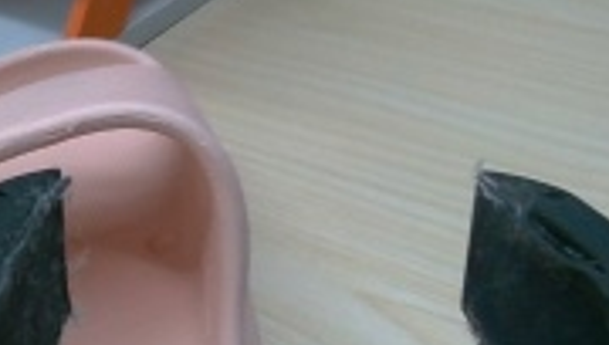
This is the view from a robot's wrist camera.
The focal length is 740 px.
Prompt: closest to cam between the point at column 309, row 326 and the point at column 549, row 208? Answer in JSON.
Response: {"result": "point at column 549, row 208"}

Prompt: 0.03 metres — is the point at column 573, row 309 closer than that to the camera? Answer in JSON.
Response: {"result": false}

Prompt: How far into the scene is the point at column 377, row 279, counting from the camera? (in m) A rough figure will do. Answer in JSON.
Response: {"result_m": 0.23}

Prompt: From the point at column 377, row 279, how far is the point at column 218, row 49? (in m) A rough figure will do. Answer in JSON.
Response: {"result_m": 0.16}

